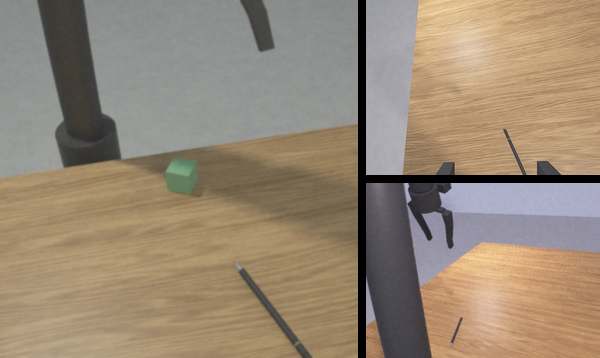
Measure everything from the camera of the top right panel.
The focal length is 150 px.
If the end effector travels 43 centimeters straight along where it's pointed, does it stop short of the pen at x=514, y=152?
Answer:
No.
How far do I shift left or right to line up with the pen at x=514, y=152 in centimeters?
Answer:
Right: 6.9 centimeters.
